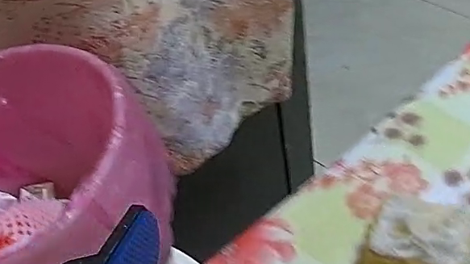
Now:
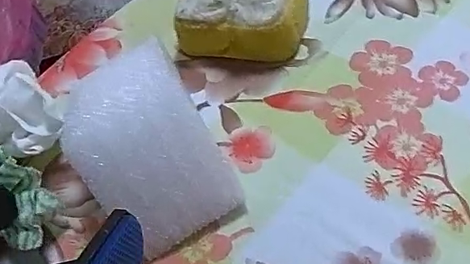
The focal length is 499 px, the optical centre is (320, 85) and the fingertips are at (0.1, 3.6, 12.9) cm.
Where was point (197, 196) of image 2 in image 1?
out of view
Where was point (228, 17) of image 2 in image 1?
[421, 258]
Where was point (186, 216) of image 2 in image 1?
out of view
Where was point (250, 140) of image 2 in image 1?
out of view
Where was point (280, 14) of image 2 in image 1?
[465, 260]
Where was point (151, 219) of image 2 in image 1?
out of view
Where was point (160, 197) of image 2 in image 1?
out of view
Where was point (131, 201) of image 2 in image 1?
out of view
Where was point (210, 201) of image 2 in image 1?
out of view
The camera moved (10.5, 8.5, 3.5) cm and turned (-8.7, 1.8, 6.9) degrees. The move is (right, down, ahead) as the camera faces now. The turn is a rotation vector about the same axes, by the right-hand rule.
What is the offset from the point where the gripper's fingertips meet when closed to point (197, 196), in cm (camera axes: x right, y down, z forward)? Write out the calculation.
In image 1: out of view, so can't triangulate
Depth ≈ 18.9 cm
Right of the camera ≈ -4.8 cm
Down from the camera ≈ 4.4 cm
Offset = (right, down, depth) − fingertips = (-4.8, 4.4, 18.9) − (0.1, 3.6, 12.9) = (-4.9, 0.8, 6.0) cm
Between the fingers? no
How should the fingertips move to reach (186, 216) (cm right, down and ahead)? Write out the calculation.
In image 1: out of view, so can't triangulate
Depth ≈ 19.0 cm
Right of the camera ≈ -5.4 cm
Down from the camera ≈ 5.2 cm
Offset = (right, down, depth) − fingertips = (-5.4, 5.2, 19.0) − (0.1, 3.6, 12.9) = (-5.5, 1.6, 6.1) cm
Between the fingers? no
